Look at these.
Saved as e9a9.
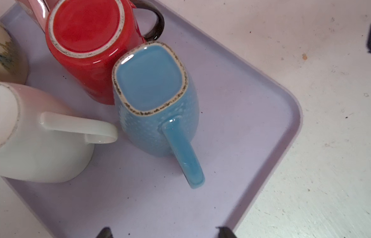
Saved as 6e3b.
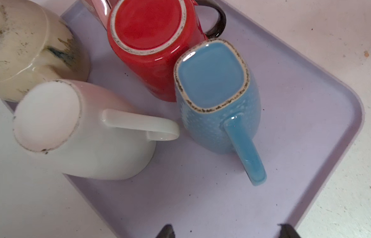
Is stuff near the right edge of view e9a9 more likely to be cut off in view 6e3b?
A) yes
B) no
A)
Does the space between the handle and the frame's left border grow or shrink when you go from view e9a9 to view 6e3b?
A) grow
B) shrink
A)
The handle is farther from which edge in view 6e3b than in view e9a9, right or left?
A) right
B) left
B)
